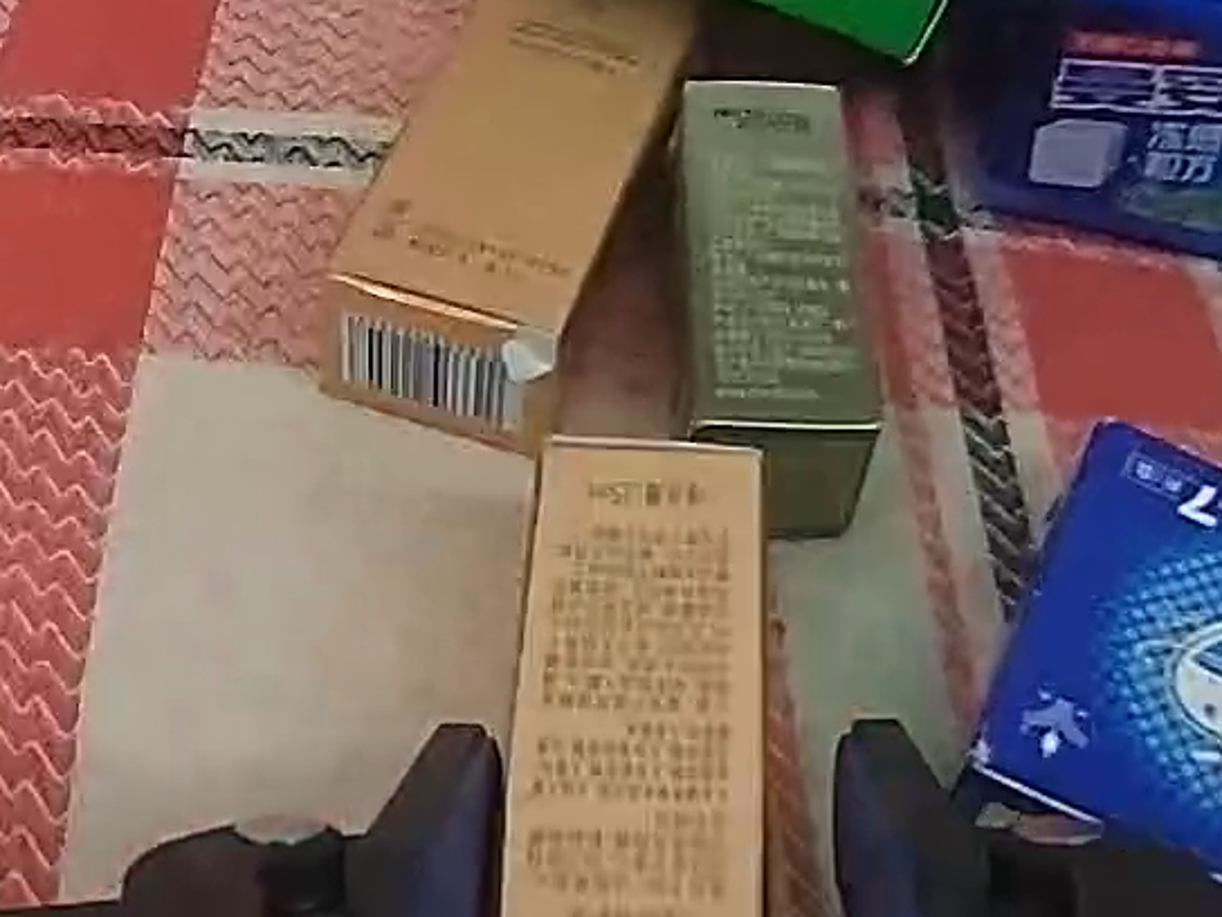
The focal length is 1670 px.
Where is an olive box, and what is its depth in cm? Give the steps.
Location: (778, 275)
Edges: (684, 313), (861, 305)
Apparent size = √((861 − 684)² + (313 − 305)²) = 177 px
Real size ≈ 2.2 cm
Depth = focal length × real size / apparent size = 1670 × 2.2 / 177 = 20.8 cm
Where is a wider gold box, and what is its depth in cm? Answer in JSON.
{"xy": [508, 185], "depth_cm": 21.0}
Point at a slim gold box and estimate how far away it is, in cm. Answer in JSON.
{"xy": [643, 814], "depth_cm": 13.7}
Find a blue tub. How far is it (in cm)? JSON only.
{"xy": [1193, 28], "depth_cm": 22.3}
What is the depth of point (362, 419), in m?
0.210
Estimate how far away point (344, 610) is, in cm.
19.1
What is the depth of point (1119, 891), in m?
0.095
